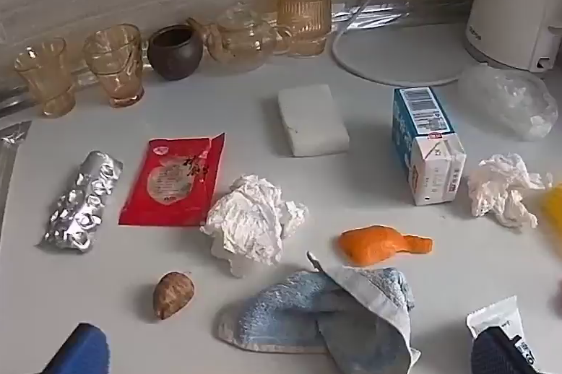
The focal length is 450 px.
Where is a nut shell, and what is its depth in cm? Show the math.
Pixel: (172, 295)
Opposite edges: (152, 308), (191, 278)
Apparent span = √((191 − 152)² + (308 − 278)²) = 49 px
Actual span ≈ 4.0 cm
Depth = focal length × actual span / apparent span = 450 × 4.0 / 49 = 36.7 cm
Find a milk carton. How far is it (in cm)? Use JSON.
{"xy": [428, 144], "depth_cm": 37.8}
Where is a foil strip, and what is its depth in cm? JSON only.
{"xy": [81, 201], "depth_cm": 41.0}
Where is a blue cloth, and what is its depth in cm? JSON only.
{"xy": [333, 320], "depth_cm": 32.5}
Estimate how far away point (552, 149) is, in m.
0.47
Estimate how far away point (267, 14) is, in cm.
54.3
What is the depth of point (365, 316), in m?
0.31
